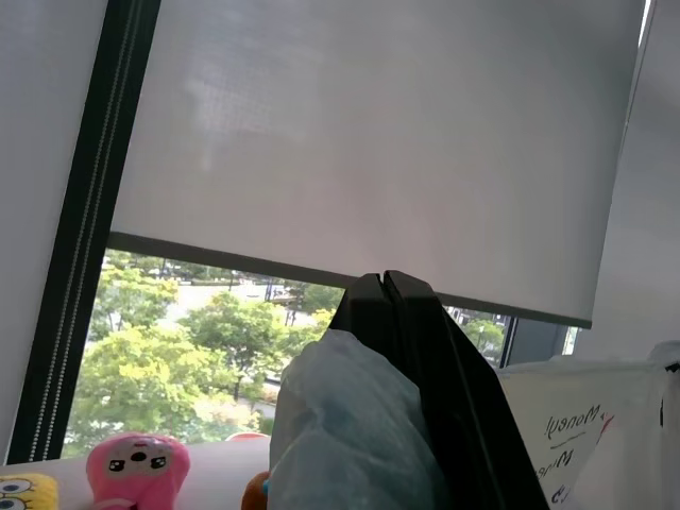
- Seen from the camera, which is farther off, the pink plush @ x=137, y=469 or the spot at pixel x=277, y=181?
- the spot at pixel x=277, y=181
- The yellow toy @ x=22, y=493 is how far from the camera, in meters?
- approximately 0.321 meters
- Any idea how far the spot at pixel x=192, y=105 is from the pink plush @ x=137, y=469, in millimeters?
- approximately 429 millimeters
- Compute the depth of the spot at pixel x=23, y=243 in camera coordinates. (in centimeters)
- approximately 45.7 centimeters
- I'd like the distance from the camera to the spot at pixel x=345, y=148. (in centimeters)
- approximately 68.0 centimeters
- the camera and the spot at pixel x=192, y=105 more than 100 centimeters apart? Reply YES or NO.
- NO
